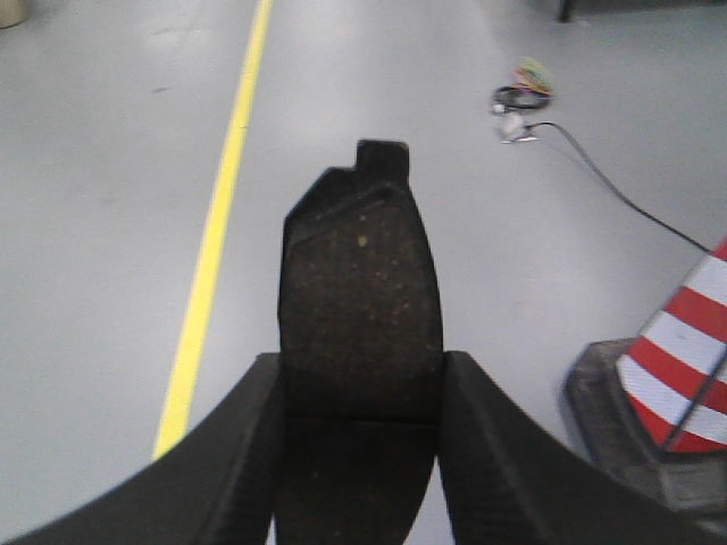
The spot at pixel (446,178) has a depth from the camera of 1.75 meters.
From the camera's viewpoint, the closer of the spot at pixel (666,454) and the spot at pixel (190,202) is the spot at pixel (666,454).
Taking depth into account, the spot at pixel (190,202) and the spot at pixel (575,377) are 1.18 meters apart.
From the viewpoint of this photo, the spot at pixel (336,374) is 0.12 meters away.
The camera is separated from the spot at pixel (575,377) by 1.18 meters.
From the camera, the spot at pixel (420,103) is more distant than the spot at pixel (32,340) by 0.71 meters.
